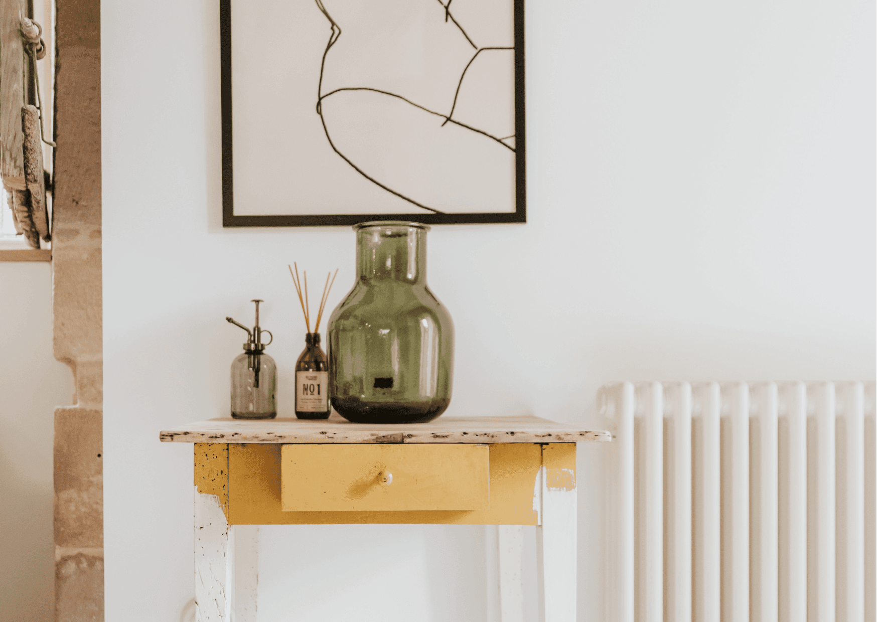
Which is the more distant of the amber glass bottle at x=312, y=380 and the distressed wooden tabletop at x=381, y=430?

The amber glass bottle

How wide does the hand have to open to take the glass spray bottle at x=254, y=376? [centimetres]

8.6 centimetres

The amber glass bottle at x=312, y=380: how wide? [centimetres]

6.0 centimetres

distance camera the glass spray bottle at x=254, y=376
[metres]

1.214 metres

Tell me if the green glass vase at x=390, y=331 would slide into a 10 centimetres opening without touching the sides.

No

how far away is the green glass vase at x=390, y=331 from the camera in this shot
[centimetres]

106.0 centimetres

